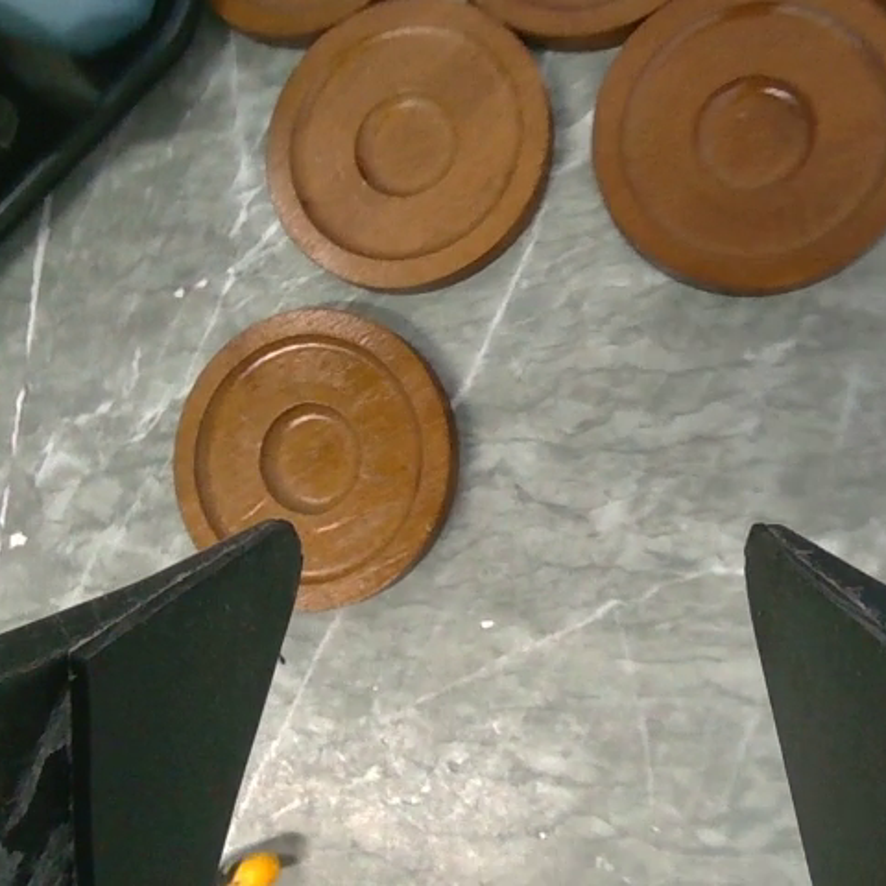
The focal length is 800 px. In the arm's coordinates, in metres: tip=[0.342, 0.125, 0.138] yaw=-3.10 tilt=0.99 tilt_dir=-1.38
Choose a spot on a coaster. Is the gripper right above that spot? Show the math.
Coaster: pixel (316, 425)
Where the gripper would land: (622, 533)
Gap right in the picture ≈ -0.110 m
Gap up in the picture ≈ 0.040 m
Picture right, in the arm's axes = (cos(yaw), sin(yaw)) = (cos(-3.10), sin(-3.10)) = (-0.999, -0.042)
Picture up, in the arm's axes = (-sin(yaw), cos(yaw)) = (0.042, -0.999)
Move = gap right × picture right + gap up × picture up = -0.110 × (-0.999, -0.042) + 0.040 × (0.042, -0.999) = (0.112, -0.035) m
New position = tip + move = (0.342, 0.125) + (0.112, -0.035) = (0.454, 0.090) m
Distance to move = √(0.112² + (-0.035)²) = 0.117 m
Lined up (within 0.02 m)? 0.117 ≥ 0.02, so no
